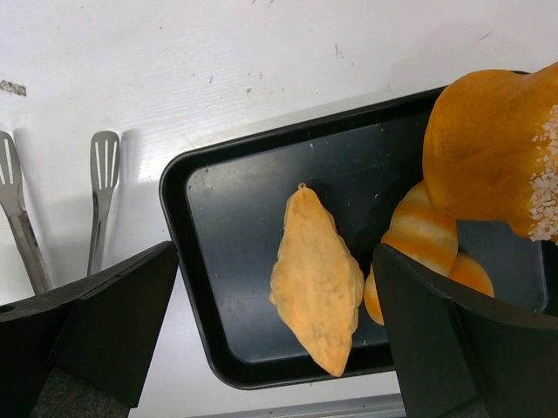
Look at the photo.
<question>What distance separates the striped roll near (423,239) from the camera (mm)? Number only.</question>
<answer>264</answer>
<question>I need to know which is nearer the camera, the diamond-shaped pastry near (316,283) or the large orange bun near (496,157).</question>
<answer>large orange bun</answer>
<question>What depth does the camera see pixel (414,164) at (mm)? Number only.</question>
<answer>306</answer>
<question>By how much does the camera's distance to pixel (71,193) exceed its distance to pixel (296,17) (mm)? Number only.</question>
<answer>52</answer>
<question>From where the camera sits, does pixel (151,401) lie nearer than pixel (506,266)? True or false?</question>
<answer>False.</answer>
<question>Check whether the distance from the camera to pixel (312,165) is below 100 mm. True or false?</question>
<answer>False.</answer>
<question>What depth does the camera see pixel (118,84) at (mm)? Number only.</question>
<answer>325</answer>
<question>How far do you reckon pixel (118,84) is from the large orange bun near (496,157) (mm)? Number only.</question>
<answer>323</answer>
